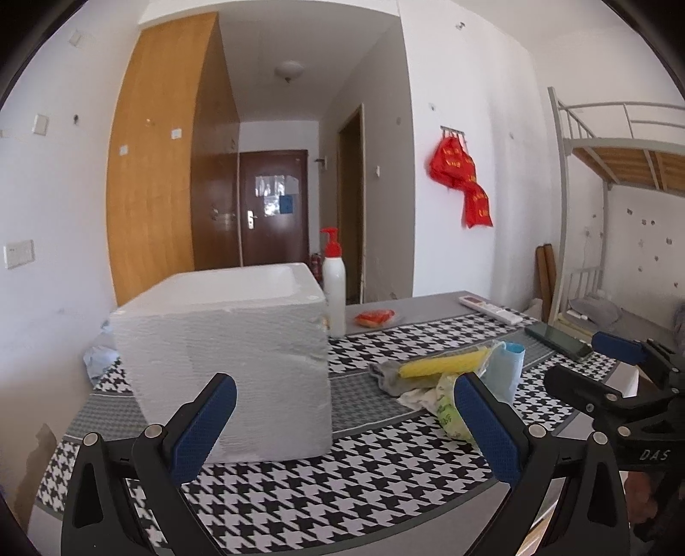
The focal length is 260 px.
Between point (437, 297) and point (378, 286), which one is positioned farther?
point (378, 286)

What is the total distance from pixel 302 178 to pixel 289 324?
393.5cm

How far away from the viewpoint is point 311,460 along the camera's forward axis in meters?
0.221

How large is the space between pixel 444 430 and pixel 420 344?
0.230 metres

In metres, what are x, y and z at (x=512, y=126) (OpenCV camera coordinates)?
(1.373, -1.399, 1.480)

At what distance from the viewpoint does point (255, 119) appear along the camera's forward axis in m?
3.060

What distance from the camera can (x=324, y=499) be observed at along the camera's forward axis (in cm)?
17.7

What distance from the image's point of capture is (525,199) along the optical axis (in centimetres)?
169.9

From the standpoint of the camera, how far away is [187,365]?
0.548 feet

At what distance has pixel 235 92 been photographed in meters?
2.130

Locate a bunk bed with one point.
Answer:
[612,180]

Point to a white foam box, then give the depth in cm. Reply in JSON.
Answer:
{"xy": [223, 359], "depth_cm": 17.3}

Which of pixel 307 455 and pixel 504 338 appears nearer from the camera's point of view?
pixel 307 455

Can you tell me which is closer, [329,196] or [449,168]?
[449,168]

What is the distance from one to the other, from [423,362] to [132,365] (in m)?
0.323

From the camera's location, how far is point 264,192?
11.579 ft

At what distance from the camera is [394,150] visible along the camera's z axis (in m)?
1.566

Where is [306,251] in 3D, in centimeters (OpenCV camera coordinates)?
(-58.2, -70.8, 396.2)

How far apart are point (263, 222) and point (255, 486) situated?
12.641 feet
